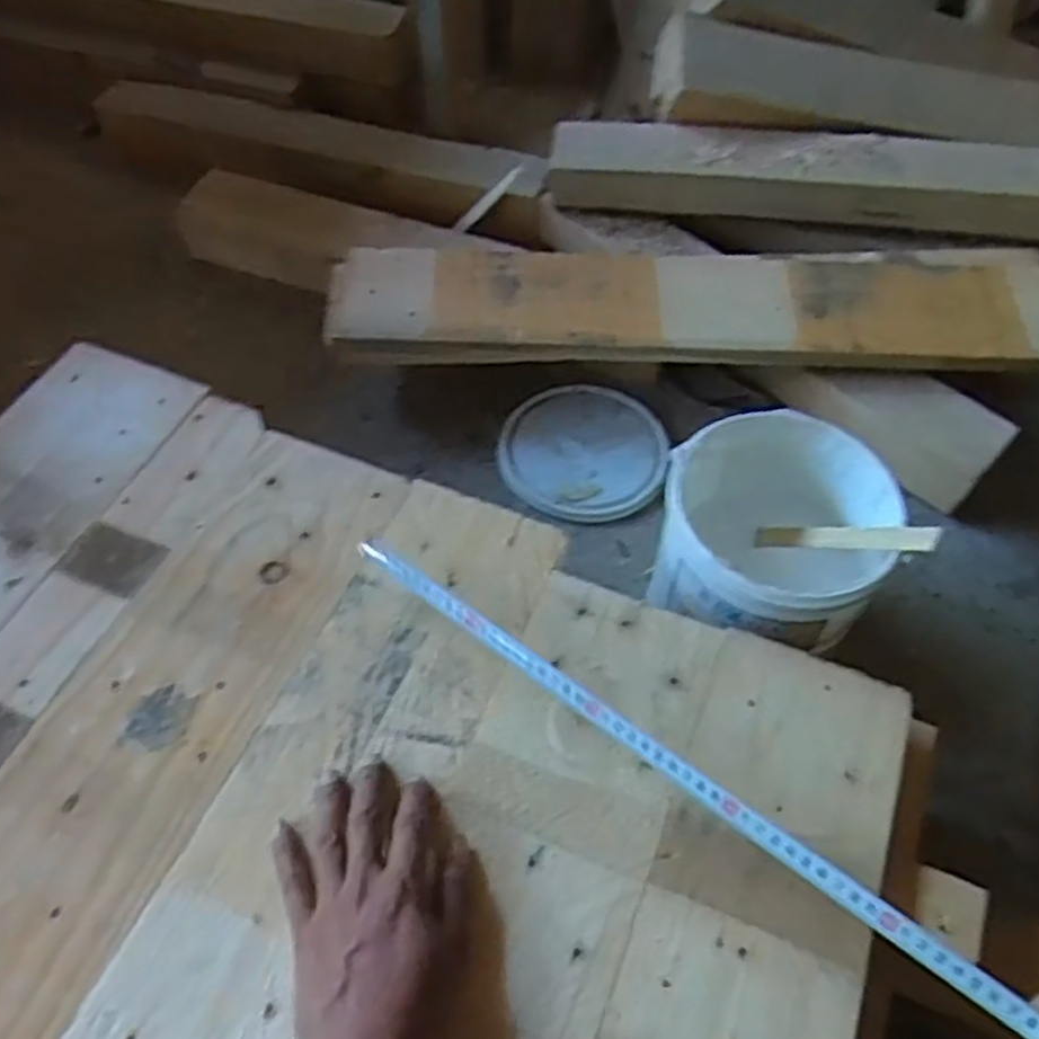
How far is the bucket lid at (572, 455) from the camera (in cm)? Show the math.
Endpoints: (495, 454), (670, 454)
Real size ≈ 18.6 cm
Size in pixels = 670 - 495 = 175 px
Focal length ≈ 890 px
Distance = focal length * real size / size in pixels = 890 * 18.6 / 175 = 94.6 cm
